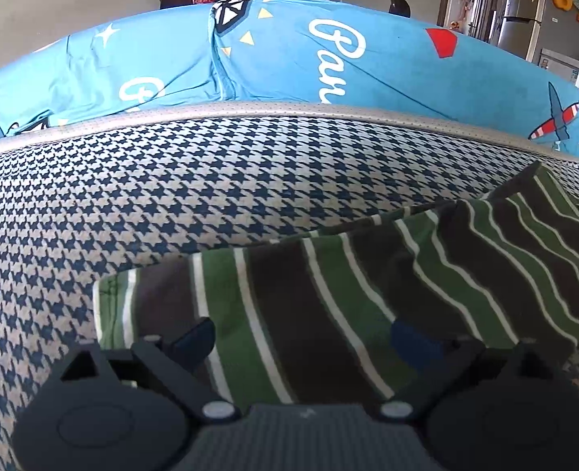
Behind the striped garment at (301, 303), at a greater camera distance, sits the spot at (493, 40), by 1644 mm.
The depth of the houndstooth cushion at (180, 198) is 263 mm.
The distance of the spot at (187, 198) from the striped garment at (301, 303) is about 149 mm.
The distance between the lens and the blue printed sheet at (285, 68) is 386 mm.
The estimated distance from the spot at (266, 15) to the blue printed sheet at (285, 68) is 92 mm.
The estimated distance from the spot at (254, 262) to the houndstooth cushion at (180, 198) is 113 mm.
